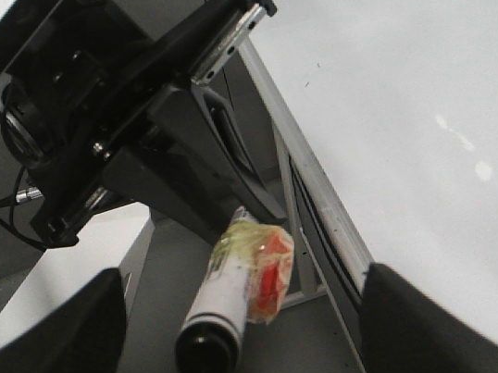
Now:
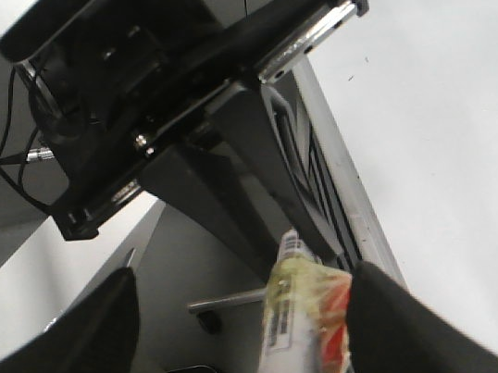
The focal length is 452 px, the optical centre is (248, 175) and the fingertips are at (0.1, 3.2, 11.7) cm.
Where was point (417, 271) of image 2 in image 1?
[384, 251]
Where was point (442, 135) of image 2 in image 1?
[389, 123]
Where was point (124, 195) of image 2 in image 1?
[94, 201]
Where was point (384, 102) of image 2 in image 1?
[337, 101]
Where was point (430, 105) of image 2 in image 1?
[376, 99]
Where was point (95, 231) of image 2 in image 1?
[75, 238]
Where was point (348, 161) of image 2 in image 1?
[313, 159]
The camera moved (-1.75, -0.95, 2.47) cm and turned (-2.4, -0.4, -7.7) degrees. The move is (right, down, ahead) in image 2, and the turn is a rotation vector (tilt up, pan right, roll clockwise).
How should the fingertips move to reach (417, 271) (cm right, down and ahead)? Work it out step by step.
In image 1: (384, 251)
Lens distortion: small
Corrected for the turn = (384, 251) rotated by (2.4, 0.4, 7.7) degrees = (376, 249)
Disparity in x = 376 − 417 = -41 px
Pixels from centre = 376 − 248 = 128 px
Depth = (focal length × move right − pixels from centre × move ahead) ÷ disparity = (452 × (-1.75) − 128 × 2.47) ÷ (-41) = (-791 − 316.16) ÷ (-41) = -1107.16 ÷ (-41) = 27.0 cm
Right of the camera = (x − centre x) × depth ÷ focal length = (417 − 248) × 27.0 ÷ 452 = 10.1 cm
Down from the camera = (y − centre y) × depth ÷ focal length = (271 − 175) × 27.0 ÷ 452 = 5.7 cm
Offset = (right, down, depth) − fingertips = (10.1, 5.7, 27.0) − (0.1, 3.2, 11.7) = (10.0, 2.5, 15.3) cm
Would closing now pinch that exact spot? no
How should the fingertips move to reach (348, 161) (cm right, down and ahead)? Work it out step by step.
In image 1: (313, 159)
Lens distortion: small
Corrected for the turn = (313, 159) rotated by (2.4, 0.4, 7.7) degrees = (319, 149)
Disparity in x = 319 − 348 = -29 px
Pixels from centre = 319 − 248 = 71 px
Depth = (focal length × move right − pixels from centre × move ahead) ÷ disparity = (452 × (-1.75) − 71 × 2.47) ÷ (-29) = (-791 − 175.37) ÷ (-29) = -966.37 ÷ (-29) = 33.3 cm
Right of the camera = (x − centre x) × depth ÷ focal length = (348 − 248) × 33.3 ÷ 452 = 7.4 cm
Down from the camera = (y − centre y) × depth ÷ focal length = (161 − 175) × 33.3 ÷ 452 = -1.0 cm
Offset = (right, down, depth) − fingertips = (7.4, -1.0, 33.3) − (0.1, 3.2, 11.7) = (7.3, -4.2, 21.6) cm
Would closing now pinch that exact spot? no
